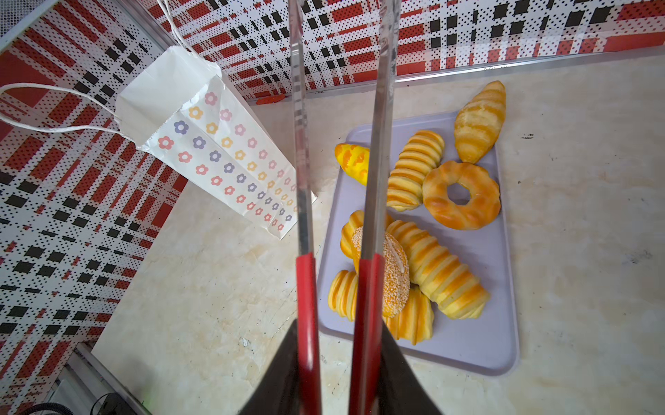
Query: Treating the picture as a map oriented with south at the top, which is further south: the croissant or the sesame bun?
Result: The croissant
Query: Which answer, left or right, is the mistaken side of the gripper where the croissant sits in the camera view?
Result: Left
Query: Trimming the image upward from its lower edge, which of the sesame bun or the croissant is the first to be trimmed off?
Result: The sesame bun
Query: Would cropping away the right half of this picture keep the part of the paper bag located at (215, 155) in view?
Result: Yes
